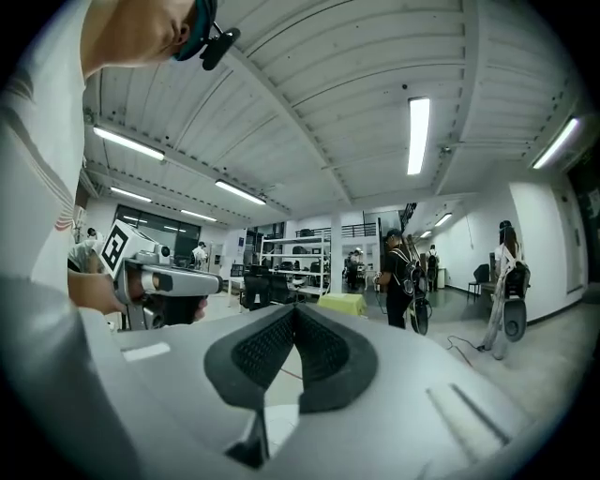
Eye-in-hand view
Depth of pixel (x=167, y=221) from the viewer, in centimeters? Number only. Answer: 423.7
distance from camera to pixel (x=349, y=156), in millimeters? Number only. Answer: 2063
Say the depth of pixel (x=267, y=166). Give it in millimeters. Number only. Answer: 2426
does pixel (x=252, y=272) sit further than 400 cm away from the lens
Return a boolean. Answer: False
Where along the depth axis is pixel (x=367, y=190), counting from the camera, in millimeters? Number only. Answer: 3015
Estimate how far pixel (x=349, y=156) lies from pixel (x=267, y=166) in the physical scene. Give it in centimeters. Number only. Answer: 144.3
